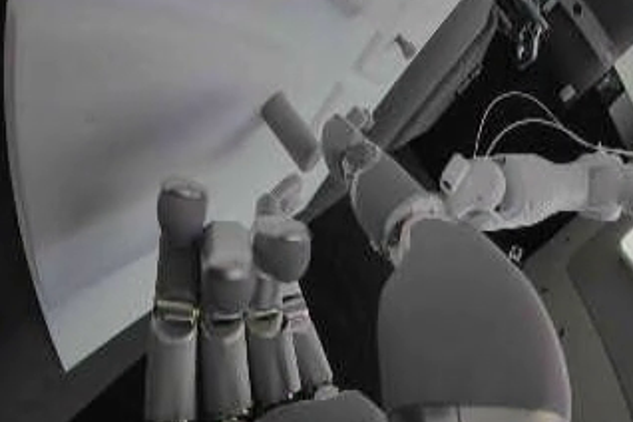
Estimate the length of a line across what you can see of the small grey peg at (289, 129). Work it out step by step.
Real size ≈ 3.9 cm
Edge pixels: (269, 100), (314, 163)
Size in pixels = √((314 - 269)² + (163 - 100)²) = 77 px
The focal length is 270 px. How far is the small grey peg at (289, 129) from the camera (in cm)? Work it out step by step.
Distance from the camera = focal length × real size / size in pixels = 270 × 3.9 / 77 = 13.7 cm
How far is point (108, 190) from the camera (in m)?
0.08
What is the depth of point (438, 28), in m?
0.32
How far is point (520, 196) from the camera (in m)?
0.39
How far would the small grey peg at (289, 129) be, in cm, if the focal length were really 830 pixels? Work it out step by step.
Distance from the camera = focal length × real size / size in pixels = 830 × 3.9 / 77 = 42.0 cm
